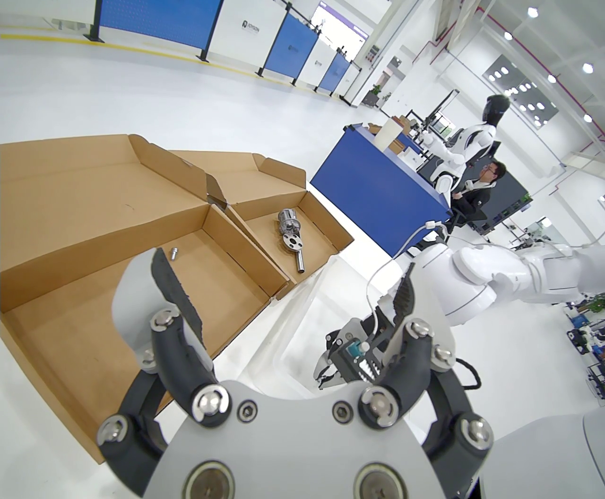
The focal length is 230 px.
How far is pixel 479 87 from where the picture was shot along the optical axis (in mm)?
6198

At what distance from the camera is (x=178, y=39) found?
2428mm

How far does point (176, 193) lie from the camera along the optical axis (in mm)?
426

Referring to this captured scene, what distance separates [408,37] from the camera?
20.356 ft

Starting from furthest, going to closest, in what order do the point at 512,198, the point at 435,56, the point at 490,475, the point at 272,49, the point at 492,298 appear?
the point at 435,56 > the point at 512,198 > the point at 272,49 > the point at 490,475 > the point at 492,298

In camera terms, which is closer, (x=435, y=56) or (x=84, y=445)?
(x=84, y=445)

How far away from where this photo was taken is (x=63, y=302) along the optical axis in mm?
269

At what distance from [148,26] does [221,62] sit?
47.74 inches

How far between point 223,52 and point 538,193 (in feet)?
29.217

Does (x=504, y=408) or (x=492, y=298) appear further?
(x=504, y=408)

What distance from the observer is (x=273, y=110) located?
3.116 m

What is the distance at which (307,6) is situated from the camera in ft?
11.992

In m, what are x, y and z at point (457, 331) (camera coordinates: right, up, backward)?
(1.642, -0.771, -2.185)

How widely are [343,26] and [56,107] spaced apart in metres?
6.846

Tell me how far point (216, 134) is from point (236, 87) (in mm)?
1567

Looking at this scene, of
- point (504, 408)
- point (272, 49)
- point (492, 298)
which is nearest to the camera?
point (492, 298)

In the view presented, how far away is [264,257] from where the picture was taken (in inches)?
16.49

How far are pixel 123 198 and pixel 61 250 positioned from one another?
0.469 feet

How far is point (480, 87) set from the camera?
6.168 metres

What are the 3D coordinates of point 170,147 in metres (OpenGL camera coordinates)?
(-0.821, 0.719, -1.490)

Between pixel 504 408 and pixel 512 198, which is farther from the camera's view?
pixel 512 198

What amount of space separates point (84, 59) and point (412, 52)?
8625 millimetres

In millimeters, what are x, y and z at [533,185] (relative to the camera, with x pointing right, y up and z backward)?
(7570, 2169, -6545)
